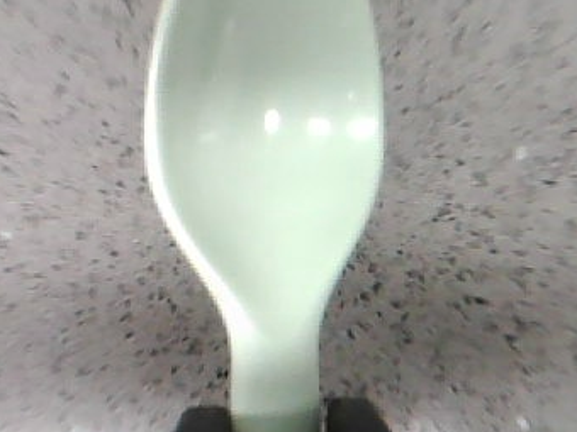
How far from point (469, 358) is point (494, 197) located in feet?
0.139

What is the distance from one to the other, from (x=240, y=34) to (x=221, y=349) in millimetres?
118

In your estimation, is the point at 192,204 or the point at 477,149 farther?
the point at 477,149

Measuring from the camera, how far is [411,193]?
0.220m

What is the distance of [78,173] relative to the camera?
0.218m

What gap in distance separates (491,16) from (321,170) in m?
0.128

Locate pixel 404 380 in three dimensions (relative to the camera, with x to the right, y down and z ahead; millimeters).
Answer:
(30, 43, 216)

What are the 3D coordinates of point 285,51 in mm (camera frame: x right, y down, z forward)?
(0, -23, 116)

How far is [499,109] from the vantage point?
223 mm

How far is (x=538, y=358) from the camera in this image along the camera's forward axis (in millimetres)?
217

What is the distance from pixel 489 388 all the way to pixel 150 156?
0.136 metres

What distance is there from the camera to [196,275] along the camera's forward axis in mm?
216

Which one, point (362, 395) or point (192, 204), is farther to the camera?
point (362, 395)

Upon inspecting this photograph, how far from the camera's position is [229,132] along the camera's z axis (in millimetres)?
113

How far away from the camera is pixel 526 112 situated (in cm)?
22.3

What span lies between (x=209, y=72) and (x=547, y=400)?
0.145 m

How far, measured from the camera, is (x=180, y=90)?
112 mm

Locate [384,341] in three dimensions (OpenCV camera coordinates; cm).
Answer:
(2.5, 3.3, 21.7)

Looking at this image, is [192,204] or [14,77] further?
[14,77]

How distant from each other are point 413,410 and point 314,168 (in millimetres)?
119

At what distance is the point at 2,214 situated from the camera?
0.217 m
